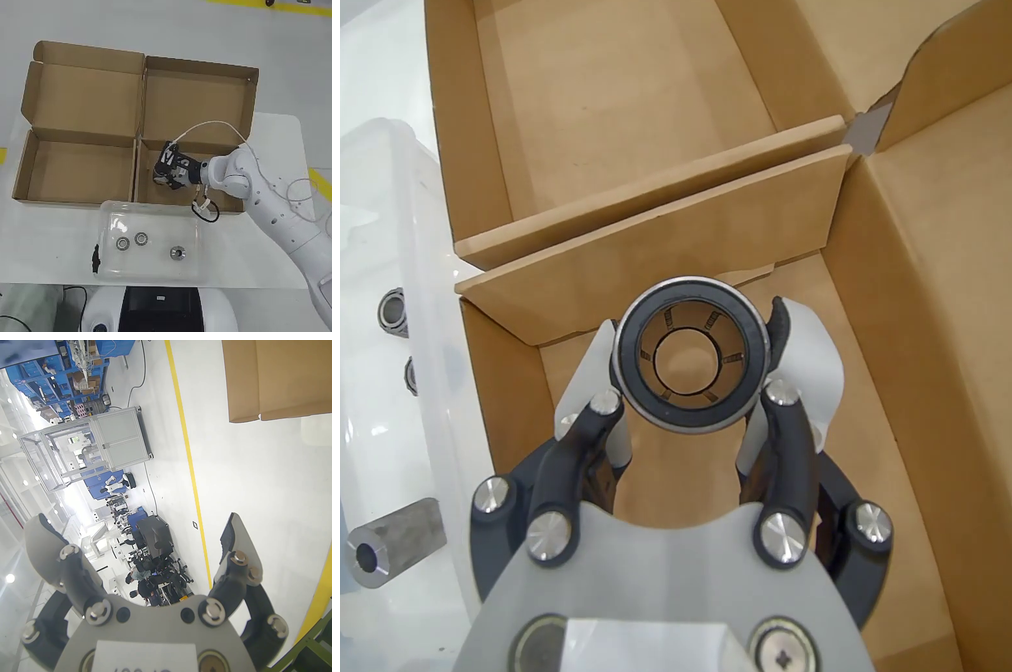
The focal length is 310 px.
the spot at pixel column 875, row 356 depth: 17.6 cm.
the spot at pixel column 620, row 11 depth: 23.0 cm.
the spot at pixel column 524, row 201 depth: 22.7 cm.
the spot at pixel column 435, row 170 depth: 15.8 cm.
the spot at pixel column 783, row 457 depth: 7.3 cm.
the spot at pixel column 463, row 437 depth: 13.0 cm.
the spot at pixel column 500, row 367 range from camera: 17.0 cm.
